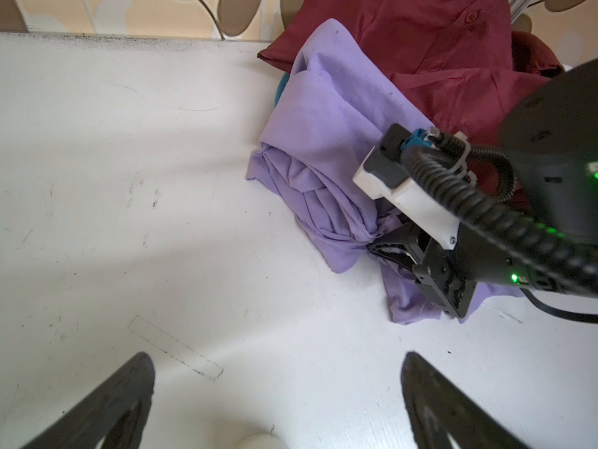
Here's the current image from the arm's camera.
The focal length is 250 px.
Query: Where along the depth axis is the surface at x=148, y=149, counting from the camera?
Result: 27.9 cm.
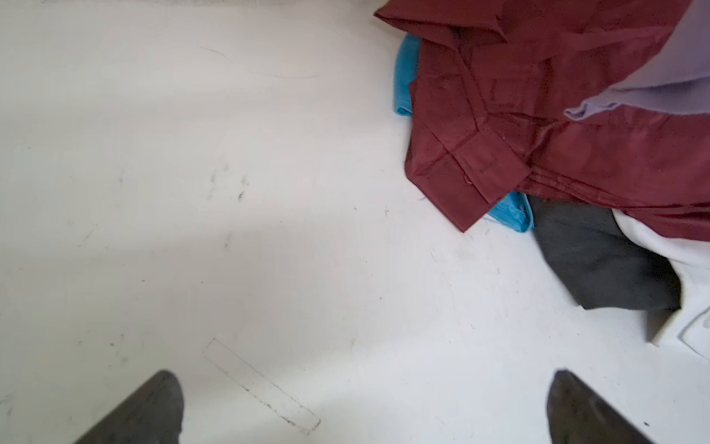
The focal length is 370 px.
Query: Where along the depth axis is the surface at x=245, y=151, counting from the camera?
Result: 33.2 cm.
